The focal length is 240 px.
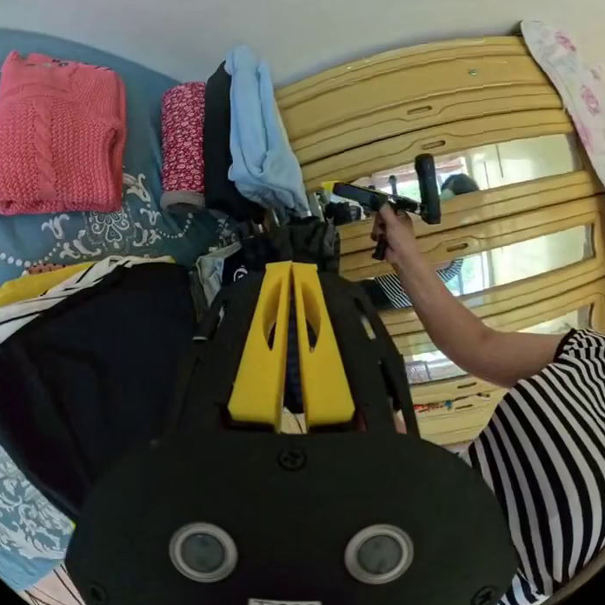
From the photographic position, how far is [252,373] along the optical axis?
0.075 metres

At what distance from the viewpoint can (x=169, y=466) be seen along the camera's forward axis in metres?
0.046

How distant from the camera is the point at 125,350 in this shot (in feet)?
0.772

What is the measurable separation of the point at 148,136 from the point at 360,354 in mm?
683

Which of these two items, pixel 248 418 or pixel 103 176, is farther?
pixel 103 176

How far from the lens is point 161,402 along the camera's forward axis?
27.1cm

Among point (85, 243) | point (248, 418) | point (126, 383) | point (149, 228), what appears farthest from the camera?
point (149, 228)

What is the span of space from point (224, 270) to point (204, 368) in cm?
44.0

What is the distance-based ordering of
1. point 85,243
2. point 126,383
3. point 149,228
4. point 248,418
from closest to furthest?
point 248,418
point 126,383
point 85,243
point 149,228

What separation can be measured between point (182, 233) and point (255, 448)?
1.959 ft

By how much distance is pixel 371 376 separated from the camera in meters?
0.075

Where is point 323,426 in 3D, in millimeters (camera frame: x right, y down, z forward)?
(6, 36, 66)

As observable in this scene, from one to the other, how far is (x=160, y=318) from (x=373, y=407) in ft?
0.967

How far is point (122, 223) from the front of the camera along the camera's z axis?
15.49 inches

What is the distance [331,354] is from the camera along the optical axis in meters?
0.081

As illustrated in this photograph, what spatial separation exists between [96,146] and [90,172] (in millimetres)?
45

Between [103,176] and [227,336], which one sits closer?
[227,336]

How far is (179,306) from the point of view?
1.021 feet

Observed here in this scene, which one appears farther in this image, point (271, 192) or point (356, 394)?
point (271, 192)

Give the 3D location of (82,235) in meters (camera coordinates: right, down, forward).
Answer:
(-0.395, -0.109, 0.314)

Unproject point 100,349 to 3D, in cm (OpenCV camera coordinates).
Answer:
(-21.7, 5.8, 20.7)

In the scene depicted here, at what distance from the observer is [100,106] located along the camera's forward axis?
236 mm

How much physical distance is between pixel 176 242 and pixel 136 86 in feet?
1.501
